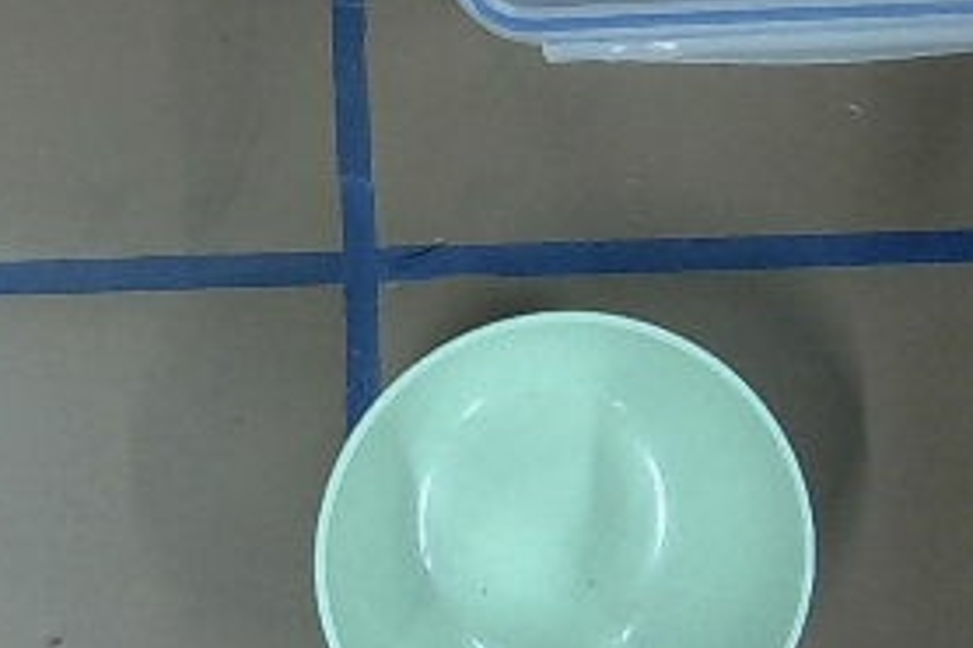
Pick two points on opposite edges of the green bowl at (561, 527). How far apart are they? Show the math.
True size ≈ 13.2 cm
Opposite edges: (316, 558), (813, 558)
Apparent size = 813 - 316 = 497 px
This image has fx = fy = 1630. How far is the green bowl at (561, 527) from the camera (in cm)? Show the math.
Distance = focal length · true size / apparent size = 1630 · 13.2 / 497 = 43.3 cm
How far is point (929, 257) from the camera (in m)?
0.49
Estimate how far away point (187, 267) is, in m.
0.47
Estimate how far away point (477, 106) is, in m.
0.48
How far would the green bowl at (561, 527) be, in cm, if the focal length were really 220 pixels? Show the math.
Distance = focal length · true size / apparent size = 220 · 13.2 / 497 = 5.8 cm
